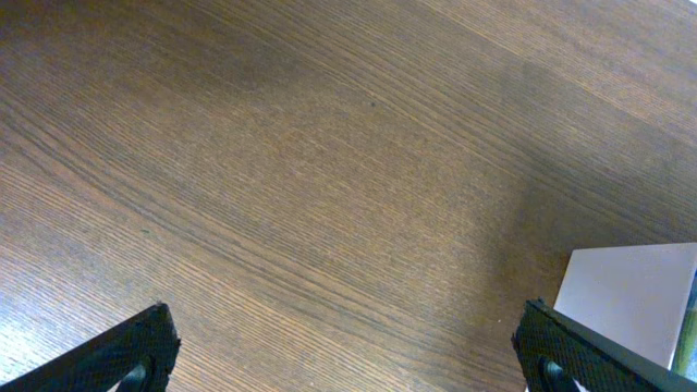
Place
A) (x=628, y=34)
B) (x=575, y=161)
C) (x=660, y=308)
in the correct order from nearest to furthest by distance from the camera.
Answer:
1. (x=660, y=308)
2. (x=575, y=161)
3. (x=628, y=34)

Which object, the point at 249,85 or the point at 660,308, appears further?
the point at 249,85

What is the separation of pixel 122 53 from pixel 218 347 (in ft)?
0.770

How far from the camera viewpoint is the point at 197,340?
0.779 ft

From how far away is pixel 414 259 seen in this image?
10.39 inches

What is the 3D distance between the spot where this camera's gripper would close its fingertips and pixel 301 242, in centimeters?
16.6

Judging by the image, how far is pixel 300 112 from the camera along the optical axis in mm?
279

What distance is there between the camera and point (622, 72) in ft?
1.045

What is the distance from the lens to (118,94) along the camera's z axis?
0.267 m

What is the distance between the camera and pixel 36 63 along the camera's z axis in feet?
0.870

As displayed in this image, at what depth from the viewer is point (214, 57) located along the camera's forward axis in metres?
0.281

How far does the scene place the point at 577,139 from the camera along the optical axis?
0.299 m

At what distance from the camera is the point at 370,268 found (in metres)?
0.259

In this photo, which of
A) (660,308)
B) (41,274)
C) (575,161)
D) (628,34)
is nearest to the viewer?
(660,308)

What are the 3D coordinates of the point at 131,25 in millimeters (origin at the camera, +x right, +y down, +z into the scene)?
(-174, -137, 280)

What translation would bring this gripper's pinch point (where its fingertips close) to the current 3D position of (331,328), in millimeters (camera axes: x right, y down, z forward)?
(-12, 59, 153)

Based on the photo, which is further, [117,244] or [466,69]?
[466,69]

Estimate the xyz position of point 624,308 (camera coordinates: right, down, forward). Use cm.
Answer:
(16.1, 6.5, 20.4)

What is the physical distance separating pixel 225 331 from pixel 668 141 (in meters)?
0.398

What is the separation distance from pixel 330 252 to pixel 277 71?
15.0 centimetres

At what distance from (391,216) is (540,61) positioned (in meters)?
0.198

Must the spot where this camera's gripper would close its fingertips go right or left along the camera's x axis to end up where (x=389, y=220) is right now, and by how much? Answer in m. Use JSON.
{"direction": "right", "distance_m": 0.031}

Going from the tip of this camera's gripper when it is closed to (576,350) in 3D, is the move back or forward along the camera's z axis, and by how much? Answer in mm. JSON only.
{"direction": "back", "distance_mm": 24}

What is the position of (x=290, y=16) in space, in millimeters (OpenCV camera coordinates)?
(-50, -151, 295)

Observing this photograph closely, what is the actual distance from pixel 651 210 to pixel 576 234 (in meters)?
0.074

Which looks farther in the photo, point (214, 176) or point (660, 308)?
point (214, 176)

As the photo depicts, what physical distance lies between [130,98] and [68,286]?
14.1cm
